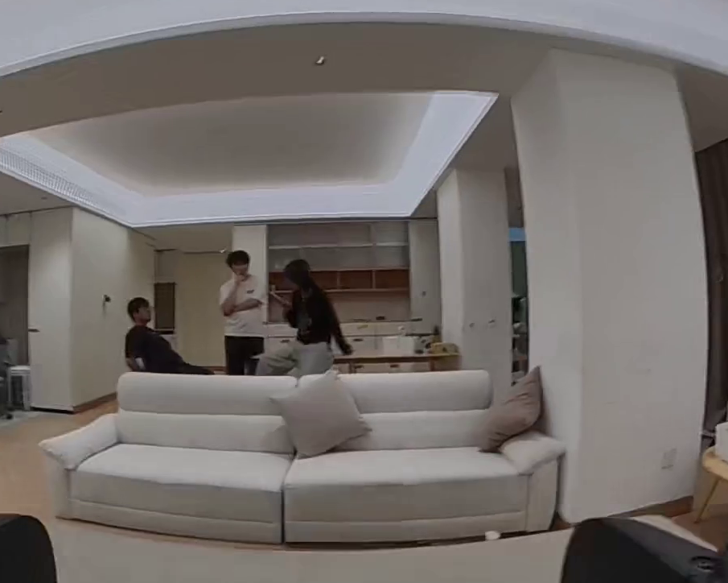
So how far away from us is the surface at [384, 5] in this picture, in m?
1.79 m

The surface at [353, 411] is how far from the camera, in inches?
97 in

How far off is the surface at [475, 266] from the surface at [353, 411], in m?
2.04 m

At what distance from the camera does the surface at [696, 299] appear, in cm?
194 cm

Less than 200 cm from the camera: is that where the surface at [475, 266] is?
no

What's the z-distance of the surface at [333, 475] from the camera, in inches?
80 in

